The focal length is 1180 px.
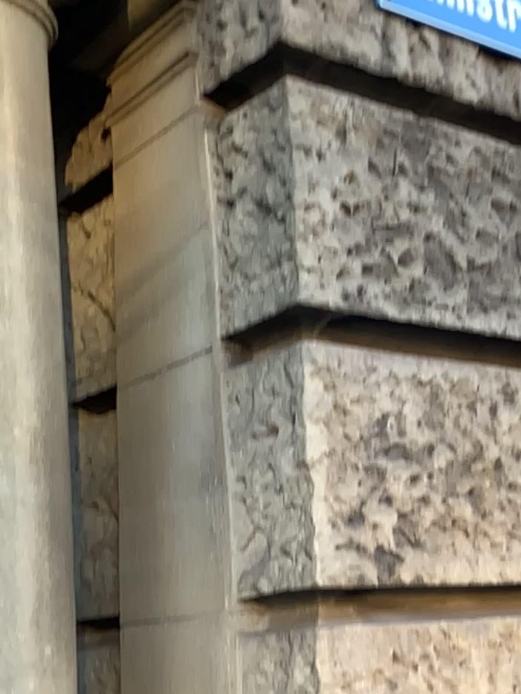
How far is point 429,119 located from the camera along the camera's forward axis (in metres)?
2.43

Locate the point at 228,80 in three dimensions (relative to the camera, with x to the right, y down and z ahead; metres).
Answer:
(-0.06, -0.53, 2.37)

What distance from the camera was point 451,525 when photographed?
2197 millimetres

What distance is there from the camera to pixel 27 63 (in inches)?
88.1

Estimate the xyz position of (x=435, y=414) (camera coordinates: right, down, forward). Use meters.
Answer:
(0.33, 0.13, 2.24)

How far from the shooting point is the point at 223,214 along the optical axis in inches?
91.8

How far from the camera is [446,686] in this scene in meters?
2.09

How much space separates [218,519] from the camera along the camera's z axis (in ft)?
7.22

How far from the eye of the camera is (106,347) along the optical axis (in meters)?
2.62

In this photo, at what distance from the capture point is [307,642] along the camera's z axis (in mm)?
1999

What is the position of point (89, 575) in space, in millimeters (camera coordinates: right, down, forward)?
(-356, 480, 2498)

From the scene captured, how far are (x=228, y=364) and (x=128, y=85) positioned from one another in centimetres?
75

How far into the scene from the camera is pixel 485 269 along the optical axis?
241 cm
